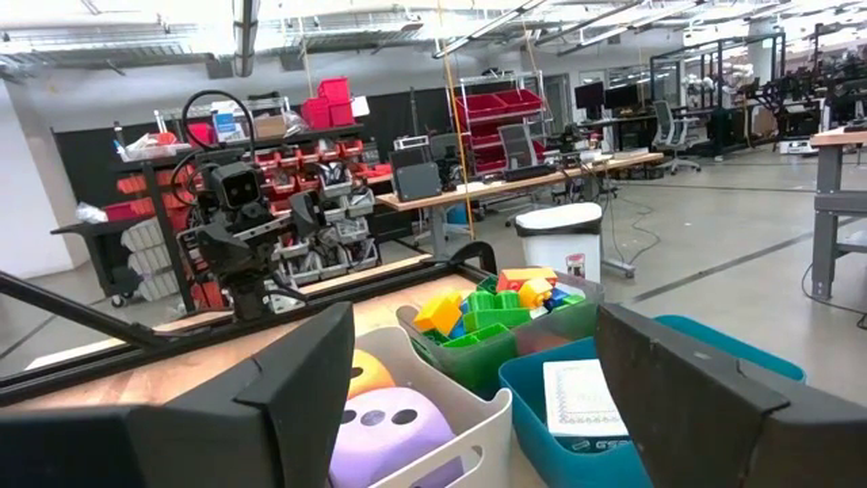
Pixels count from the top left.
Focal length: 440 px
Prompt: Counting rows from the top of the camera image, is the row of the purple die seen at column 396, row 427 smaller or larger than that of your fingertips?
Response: Larger

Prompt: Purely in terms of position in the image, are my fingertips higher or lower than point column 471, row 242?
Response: Lower

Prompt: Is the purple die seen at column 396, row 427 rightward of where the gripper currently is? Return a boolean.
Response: False

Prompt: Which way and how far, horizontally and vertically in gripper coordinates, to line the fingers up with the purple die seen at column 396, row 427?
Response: Left: 3.7 centimeters, then down: 15.1 centimeters

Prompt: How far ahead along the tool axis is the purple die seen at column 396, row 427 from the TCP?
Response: 12.5 centimeters

